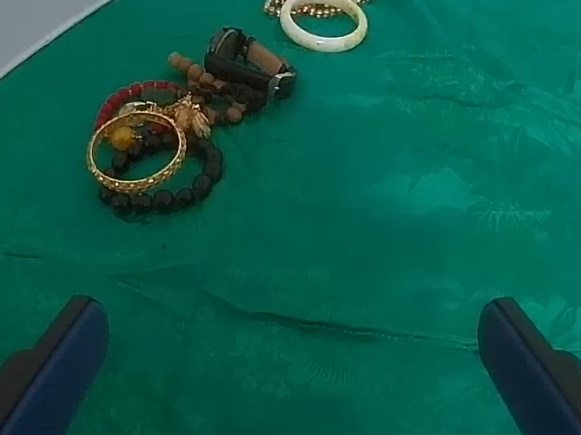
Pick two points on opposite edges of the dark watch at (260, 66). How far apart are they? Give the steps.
Actual span: about 7.1 cm
Opposite edges: (209, 43), (294, 82)
Apparent span = sqrt((294 - 209)^2 + (82 - 43)^2) = 94 px
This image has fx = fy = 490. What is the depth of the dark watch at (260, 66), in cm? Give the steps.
Distance = focal length * actual span / apparent span = 490 * 7.1 / 94 = 37.0 cm
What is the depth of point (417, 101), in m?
0.360
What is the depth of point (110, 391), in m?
0.204
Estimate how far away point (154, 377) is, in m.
0.211
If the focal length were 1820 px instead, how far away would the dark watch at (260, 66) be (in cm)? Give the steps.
Distance = focal length * actual span / apparent span = 1820 * 7.1 / 94 = 137.5 cm
